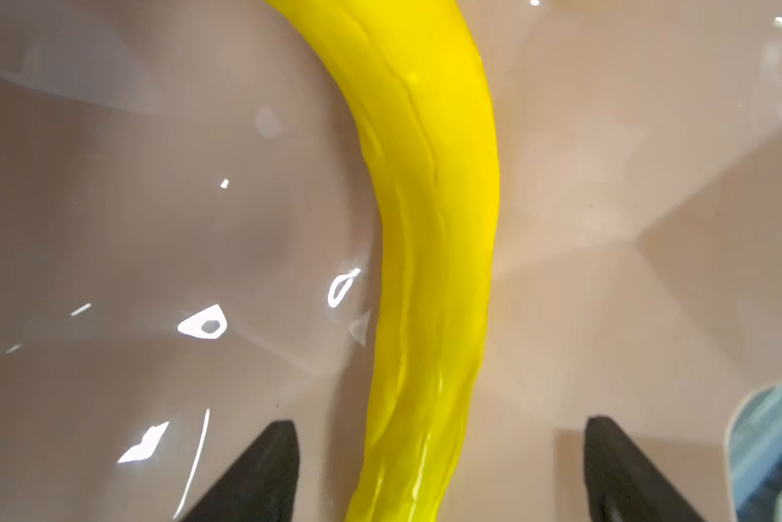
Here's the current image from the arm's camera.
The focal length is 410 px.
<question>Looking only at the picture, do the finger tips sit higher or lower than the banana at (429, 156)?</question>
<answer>lower</answer>
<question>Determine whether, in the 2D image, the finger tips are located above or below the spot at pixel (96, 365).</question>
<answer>below</answer>
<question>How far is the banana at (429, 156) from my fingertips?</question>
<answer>6.2 centimetres</answer>
